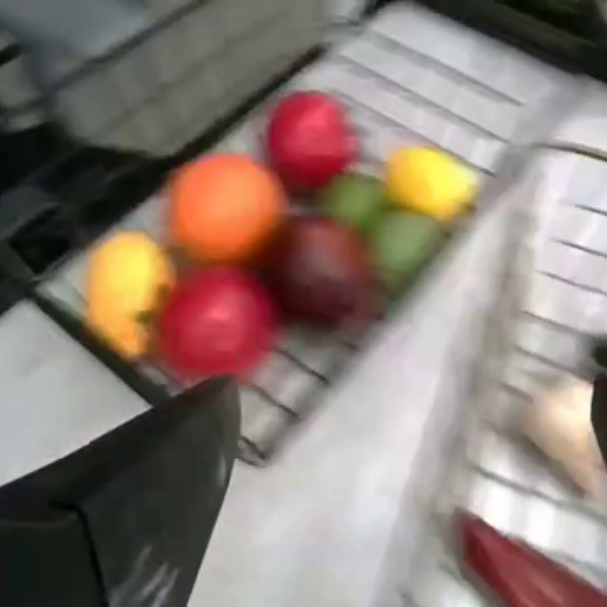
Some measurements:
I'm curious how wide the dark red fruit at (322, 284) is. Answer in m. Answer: Probably around 0.059 m.
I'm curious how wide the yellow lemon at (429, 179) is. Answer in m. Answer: Probably around 0.063 m.
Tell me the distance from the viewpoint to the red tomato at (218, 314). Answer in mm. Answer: 294 mm, roughly.
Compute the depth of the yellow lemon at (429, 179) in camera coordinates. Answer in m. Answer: 0.368 m, roughly.
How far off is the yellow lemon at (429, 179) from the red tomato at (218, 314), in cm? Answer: It's about 16.8 cm.
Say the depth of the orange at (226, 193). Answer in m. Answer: 0.329 m or so.
